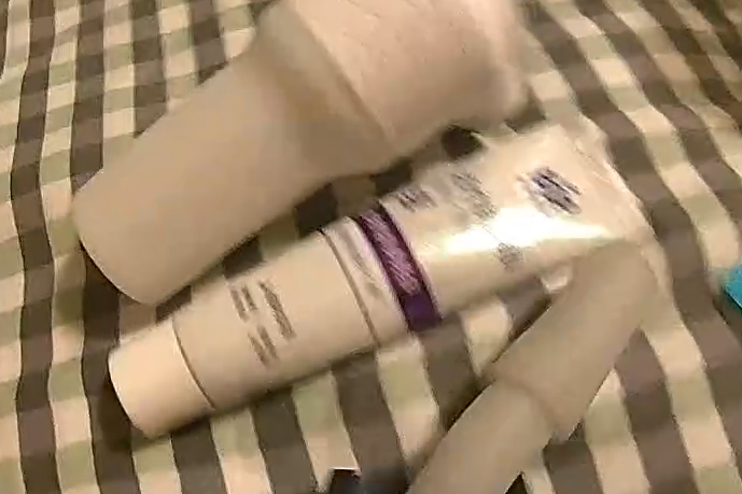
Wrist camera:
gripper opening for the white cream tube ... 1.0 in
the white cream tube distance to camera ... 5.2 in
